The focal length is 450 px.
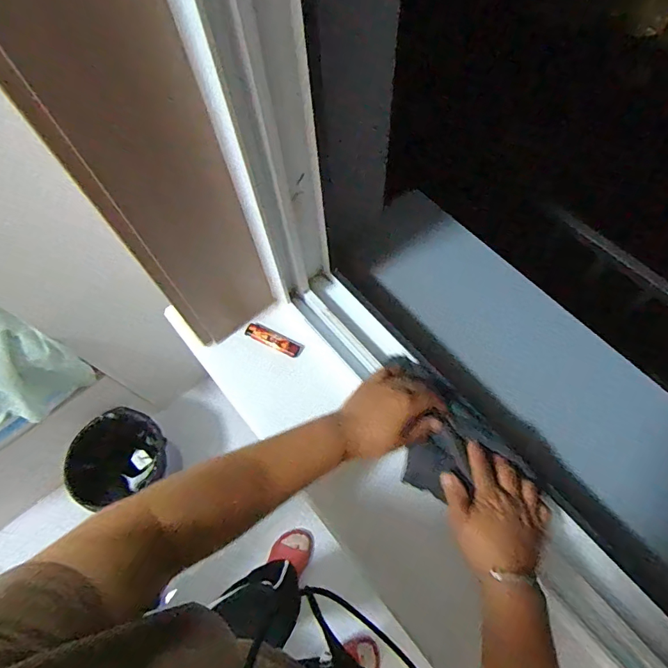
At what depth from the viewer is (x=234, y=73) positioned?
1.034 feet

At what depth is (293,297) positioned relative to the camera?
2.047 ft

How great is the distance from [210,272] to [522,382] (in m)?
0.489

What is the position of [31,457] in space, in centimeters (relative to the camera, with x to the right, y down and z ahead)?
(-80.3, 32.7, 118.5)

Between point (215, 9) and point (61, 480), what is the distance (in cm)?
133.3

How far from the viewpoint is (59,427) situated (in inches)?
47.35

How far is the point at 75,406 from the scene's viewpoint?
3.995 ft

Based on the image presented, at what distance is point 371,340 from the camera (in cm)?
60.0

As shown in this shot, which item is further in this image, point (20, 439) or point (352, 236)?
point (20, 439)

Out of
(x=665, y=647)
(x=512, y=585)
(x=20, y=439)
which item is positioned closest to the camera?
(x=512, y=585)

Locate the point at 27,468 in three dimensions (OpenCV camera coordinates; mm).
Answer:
(-819, 360, 1192)

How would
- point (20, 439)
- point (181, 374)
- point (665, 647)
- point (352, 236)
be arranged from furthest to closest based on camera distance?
point (181, 374)
point (20, 439)
point (352, 236)
point (665, 647)

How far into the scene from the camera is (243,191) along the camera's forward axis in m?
0.425

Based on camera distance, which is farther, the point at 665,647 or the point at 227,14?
the point at 665,647

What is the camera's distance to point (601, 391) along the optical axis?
635 mm

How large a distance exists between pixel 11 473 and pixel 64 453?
0.122 metres

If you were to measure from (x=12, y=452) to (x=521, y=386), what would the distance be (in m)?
1.226

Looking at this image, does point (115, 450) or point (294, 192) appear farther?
point (115, 450)

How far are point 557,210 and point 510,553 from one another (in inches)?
21.08

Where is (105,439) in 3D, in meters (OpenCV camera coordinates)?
(-0.645, 0.297, 1.259)

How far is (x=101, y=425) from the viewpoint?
1.249 meters

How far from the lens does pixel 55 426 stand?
3.924 feet
